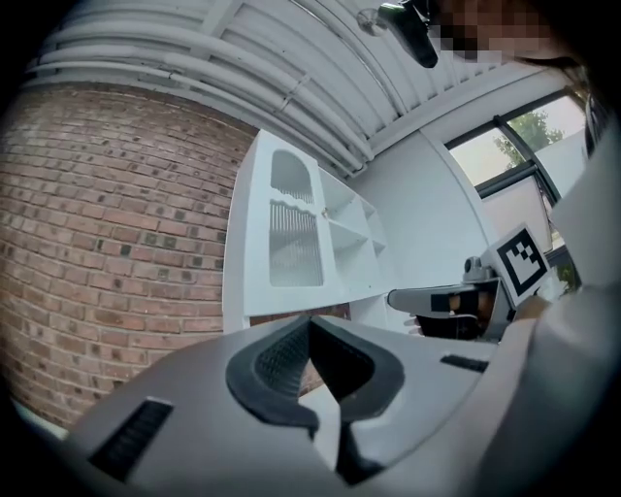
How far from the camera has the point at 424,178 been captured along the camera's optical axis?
1.113 m

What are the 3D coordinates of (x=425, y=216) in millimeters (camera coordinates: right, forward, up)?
(1030, 1095, 271)

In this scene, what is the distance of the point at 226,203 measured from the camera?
24.96 inches

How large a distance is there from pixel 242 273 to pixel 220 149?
2.677ft

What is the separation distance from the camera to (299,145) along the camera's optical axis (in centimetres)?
120.0

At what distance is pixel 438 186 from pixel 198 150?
5.902ft

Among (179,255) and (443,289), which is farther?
(179,255)

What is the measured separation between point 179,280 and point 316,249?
0.506 meters

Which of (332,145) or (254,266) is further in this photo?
(332,145)

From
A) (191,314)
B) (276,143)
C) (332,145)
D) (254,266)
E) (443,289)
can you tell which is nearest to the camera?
(443,289)

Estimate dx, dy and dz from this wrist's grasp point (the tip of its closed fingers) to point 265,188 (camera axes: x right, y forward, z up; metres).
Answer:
(-0.136, 0.287, 0.222)

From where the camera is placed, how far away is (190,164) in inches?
21.34

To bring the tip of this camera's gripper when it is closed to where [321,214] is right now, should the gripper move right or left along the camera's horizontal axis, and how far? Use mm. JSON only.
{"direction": "right", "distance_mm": 37}

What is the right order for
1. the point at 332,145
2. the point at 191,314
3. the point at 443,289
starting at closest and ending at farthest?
the point at 443,289
the point at 191,314
the point at 332,145

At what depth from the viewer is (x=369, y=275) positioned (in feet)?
2.621

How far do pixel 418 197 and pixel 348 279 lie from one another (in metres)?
1.054

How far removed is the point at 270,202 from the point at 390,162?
1646 mm

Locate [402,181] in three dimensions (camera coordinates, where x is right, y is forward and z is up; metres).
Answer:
(0.948, 1.286, 0.681)

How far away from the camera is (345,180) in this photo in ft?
5.950

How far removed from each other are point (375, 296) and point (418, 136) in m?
1.742

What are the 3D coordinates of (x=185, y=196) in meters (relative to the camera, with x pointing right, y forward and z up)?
(-0.533, 0.503, 0.219)

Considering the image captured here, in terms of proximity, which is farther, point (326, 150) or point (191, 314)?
point (326, 150)

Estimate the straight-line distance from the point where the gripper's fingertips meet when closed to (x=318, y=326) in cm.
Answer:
1.8

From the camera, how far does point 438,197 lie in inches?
39.98

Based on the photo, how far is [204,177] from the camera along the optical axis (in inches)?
22.88

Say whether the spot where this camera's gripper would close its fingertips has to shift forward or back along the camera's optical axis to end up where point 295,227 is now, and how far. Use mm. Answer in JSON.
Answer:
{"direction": "forward", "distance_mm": 357}

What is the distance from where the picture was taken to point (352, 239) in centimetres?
81.9
